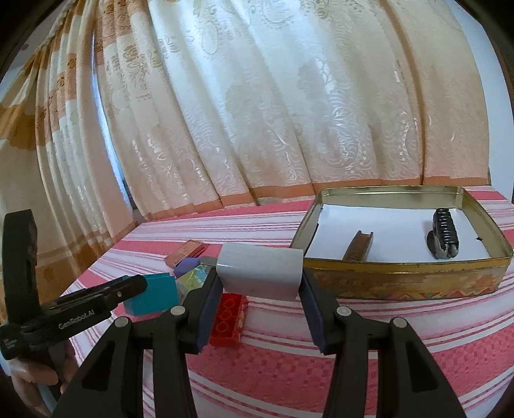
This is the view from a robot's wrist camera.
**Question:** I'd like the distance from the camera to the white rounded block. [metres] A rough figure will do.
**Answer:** 0.10

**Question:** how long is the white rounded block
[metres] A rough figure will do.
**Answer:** 0.05

